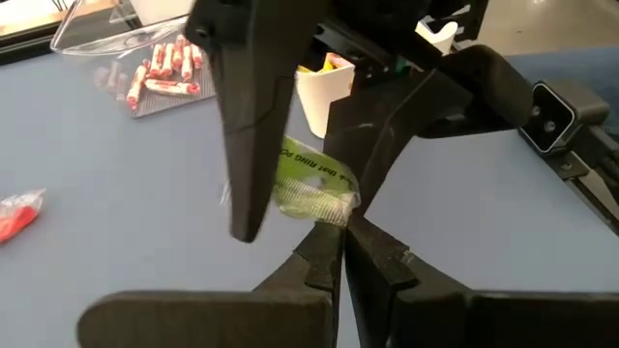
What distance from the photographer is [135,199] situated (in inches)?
11.63

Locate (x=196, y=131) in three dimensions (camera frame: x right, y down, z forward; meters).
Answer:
(-0.125, -0.049, 0.340)

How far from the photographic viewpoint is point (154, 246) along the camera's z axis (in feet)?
0.86

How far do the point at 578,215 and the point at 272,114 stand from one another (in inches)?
9.63

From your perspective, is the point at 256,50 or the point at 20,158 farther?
the point at 20,158

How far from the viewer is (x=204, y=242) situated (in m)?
0.26

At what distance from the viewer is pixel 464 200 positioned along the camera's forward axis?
24.3 centimetres

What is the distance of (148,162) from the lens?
0.32m

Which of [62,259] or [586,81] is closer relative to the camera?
[62,259]

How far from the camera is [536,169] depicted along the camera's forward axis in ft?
0.82

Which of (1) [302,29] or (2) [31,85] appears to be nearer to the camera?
(1) [302,29]

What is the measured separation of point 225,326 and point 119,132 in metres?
0.39

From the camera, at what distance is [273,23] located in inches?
3.25

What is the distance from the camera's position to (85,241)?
27.6 centimetres

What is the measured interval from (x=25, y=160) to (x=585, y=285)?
53.4 centimetres

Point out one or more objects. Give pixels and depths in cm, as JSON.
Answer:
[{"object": "green wrapped candy", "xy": [309, 185], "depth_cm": 10.6}]

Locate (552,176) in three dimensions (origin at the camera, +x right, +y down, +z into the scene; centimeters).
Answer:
(18.9, -0.1, 24.3)

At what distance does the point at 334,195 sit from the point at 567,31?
219.4 cm
